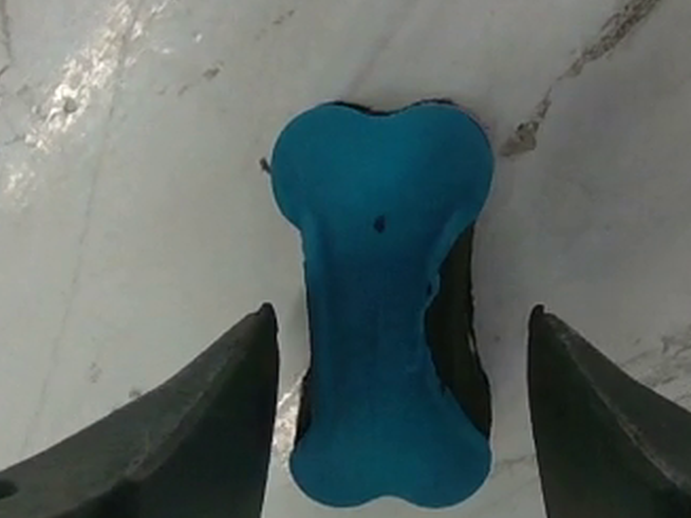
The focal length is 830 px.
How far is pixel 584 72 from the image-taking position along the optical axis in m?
0.148

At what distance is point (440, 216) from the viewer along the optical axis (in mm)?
139

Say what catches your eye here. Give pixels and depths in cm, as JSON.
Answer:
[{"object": "blue eraser", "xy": [377, 239], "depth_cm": 13.9}]

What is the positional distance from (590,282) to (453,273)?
0.031 meters

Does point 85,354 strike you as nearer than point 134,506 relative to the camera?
No

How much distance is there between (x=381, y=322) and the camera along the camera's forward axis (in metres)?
0.142

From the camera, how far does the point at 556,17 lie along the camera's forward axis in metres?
0.146

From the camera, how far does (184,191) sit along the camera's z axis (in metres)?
0.162

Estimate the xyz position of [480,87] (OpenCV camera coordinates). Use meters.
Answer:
(0.025, -0.032, 0.151)

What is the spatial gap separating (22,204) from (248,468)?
7.9 cm

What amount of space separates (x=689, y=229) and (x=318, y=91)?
0.248 ft

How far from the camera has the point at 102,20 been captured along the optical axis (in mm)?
155

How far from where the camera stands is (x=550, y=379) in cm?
12.1

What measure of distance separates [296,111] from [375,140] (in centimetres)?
2.4

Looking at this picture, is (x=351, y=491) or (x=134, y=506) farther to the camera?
(x=351, y=491)

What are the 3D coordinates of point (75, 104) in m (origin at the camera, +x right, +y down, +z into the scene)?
(-0.051, -0.029, 0.160)

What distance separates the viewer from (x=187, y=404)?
103mm

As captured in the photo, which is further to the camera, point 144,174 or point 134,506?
point 144,174
